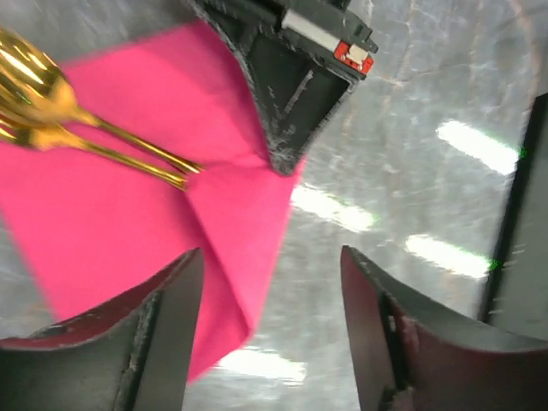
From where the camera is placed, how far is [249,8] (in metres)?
0.19

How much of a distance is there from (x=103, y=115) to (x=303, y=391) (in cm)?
22.3

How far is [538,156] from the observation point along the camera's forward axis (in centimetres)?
35.4

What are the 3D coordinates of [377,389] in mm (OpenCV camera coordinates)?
(26, 45, 95)

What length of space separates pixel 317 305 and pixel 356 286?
0.524 ft

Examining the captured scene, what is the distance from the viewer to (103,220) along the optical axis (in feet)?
0.75

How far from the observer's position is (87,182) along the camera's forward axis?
0.741ft

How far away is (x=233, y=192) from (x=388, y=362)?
0.592 feet

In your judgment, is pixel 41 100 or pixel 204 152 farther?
pixel 204 152

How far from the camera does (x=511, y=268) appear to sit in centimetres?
33.9

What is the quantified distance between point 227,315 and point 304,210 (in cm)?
8.8

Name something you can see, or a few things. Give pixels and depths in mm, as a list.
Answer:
- napkin (101,227): 228 mm

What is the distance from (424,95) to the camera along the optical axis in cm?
31.3

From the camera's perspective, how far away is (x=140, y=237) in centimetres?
23.5

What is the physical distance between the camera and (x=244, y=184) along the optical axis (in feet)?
0.84

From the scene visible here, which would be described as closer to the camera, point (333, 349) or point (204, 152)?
point (204, 152)

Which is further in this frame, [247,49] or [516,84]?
[516,84]

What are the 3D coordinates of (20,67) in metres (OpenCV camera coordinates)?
(-0.127, -0.069, 0.195)
